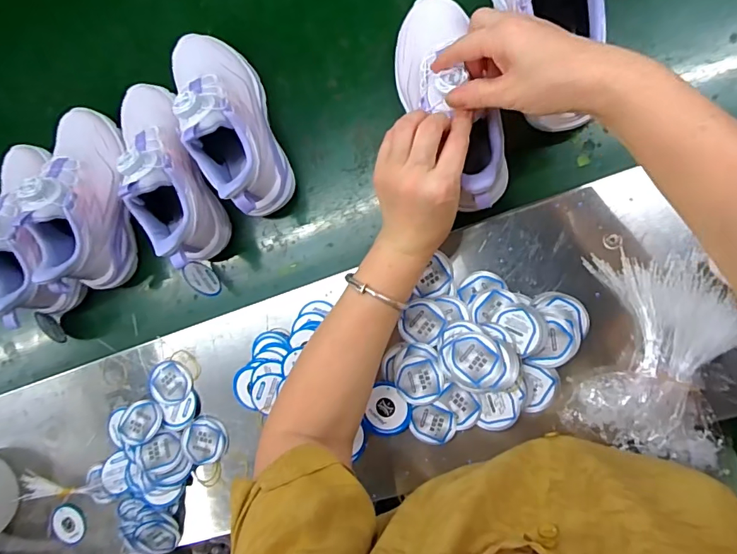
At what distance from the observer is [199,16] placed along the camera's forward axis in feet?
1.720

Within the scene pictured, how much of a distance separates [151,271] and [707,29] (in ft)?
2.085

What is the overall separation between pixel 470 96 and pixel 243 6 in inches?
12.63

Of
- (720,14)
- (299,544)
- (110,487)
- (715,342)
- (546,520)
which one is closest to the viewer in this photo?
(299,544)

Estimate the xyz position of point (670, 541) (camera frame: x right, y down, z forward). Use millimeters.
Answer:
(166, 145, 246)

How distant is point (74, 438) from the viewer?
0.535 m

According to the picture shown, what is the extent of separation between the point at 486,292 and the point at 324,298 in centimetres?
16.5

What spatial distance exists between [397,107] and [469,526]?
1.293 feet

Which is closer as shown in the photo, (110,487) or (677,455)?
(677,455)

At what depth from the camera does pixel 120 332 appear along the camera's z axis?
0.531 metres

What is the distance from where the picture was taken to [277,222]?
0.523 meters

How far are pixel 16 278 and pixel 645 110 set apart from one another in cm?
61.7

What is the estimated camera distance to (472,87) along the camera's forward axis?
349 millimetres

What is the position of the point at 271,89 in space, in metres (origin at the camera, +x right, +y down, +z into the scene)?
(-0.110, -0.213, 0.513)

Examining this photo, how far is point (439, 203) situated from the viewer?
0.349 m

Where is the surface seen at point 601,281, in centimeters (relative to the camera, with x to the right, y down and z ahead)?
(21.5, 0.4, 41.6)

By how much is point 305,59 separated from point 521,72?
282mm

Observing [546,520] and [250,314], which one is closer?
[546,520]

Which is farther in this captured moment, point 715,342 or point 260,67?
point 260,67

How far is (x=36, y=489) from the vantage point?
0.454m

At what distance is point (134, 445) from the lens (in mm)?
482

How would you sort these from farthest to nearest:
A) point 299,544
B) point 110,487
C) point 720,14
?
point 110,487 → point 720,14 → point 299,544

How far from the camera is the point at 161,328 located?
529 millimetres
